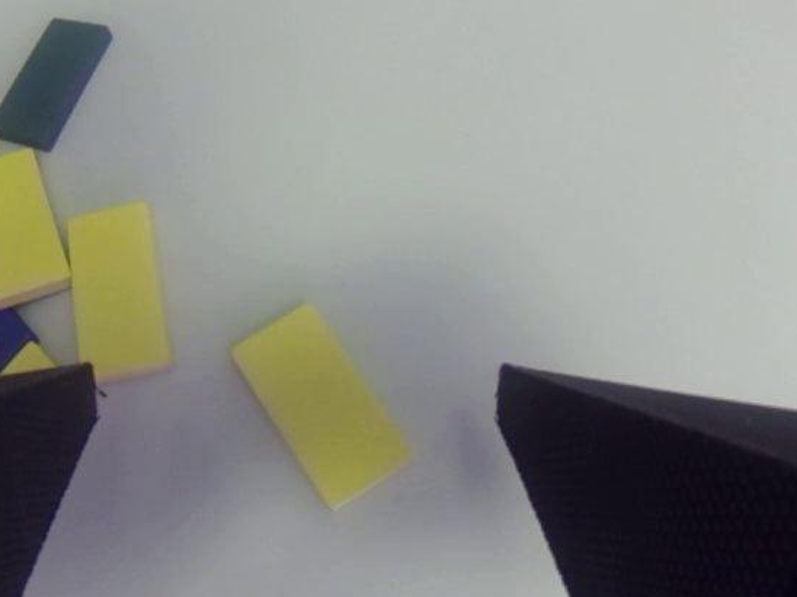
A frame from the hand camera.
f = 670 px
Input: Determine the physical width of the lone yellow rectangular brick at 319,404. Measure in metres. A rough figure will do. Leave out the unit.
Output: 0.02
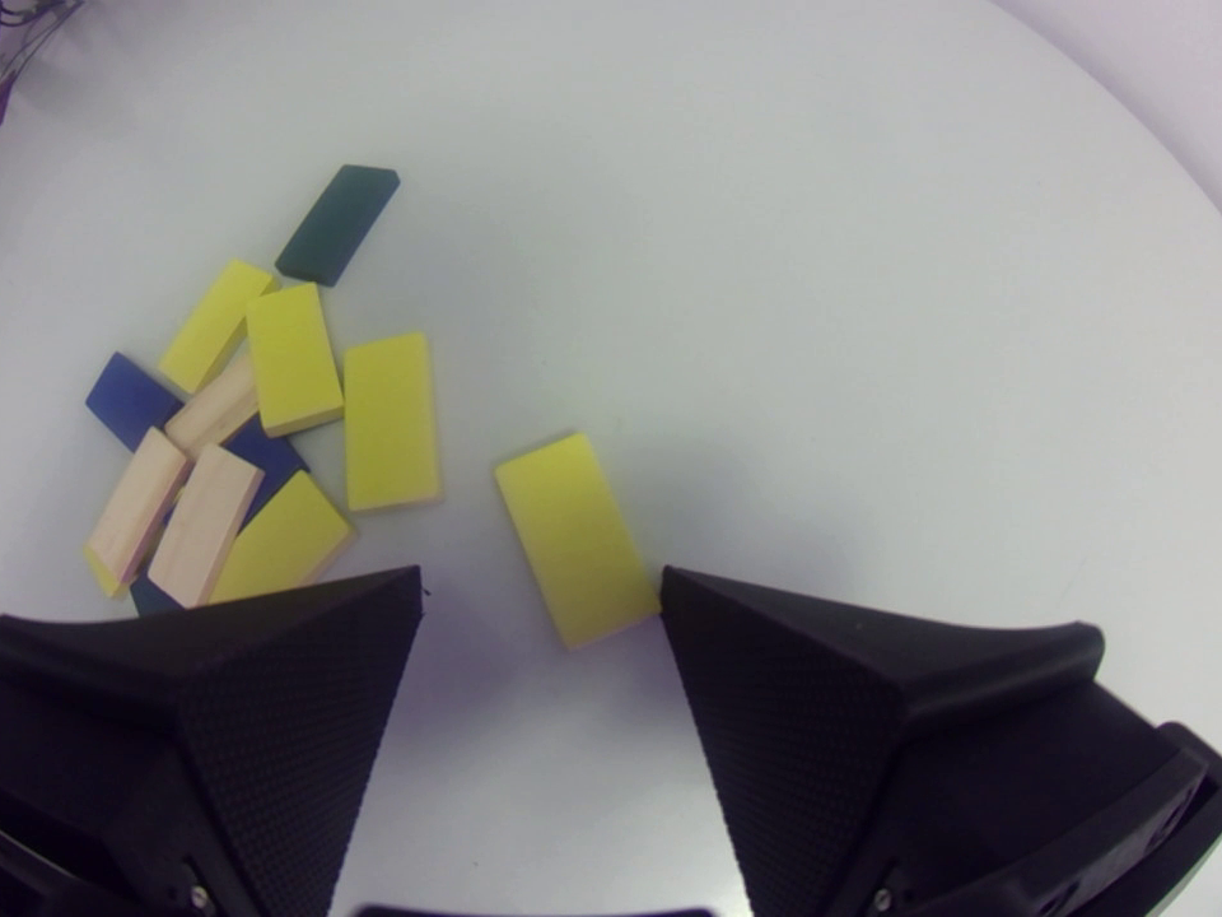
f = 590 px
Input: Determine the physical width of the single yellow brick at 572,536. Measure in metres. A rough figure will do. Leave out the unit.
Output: 0.02
